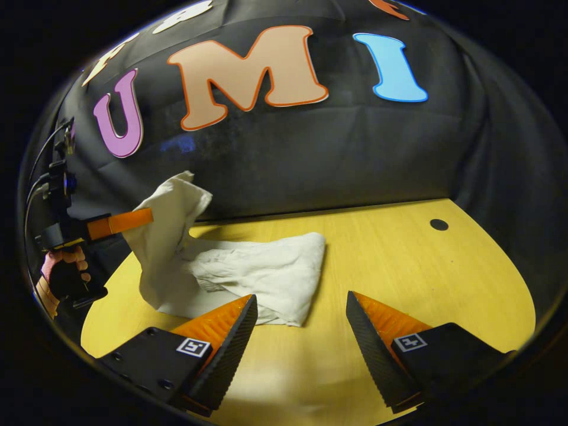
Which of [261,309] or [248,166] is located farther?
[248,166]

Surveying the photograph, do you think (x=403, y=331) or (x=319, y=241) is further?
(x=319, y=241)

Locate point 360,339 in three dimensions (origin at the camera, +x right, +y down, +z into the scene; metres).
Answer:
(0.050, 0.098, 0.093)

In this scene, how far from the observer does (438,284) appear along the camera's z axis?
0.24m

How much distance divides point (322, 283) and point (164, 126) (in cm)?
58.7

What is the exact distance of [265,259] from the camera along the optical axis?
31.9cm

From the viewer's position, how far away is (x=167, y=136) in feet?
1.35

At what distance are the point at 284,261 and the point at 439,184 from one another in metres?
0.55

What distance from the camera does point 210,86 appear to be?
33.0cm

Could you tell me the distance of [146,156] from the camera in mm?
441

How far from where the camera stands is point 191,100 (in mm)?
349

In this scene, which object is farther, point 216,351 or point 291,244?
point 291,244

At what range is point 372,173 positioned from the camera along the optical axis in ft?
1.50

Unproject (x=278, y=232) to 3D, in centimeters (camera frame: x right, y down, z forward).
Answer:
(-1.4, 6.0, 51.7)

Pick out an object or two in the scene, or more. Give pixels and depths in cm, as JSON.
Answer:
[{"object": "white trousers", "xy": [251, 275], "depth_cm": 29.5}, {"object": "wooden table", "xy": [422, 277], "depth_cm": 26.9}]

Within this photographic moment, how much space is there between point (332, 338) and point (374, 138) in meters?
0.49

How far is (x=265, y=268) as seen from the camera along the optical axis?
304mm

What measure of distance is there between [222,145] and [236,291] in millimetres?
387
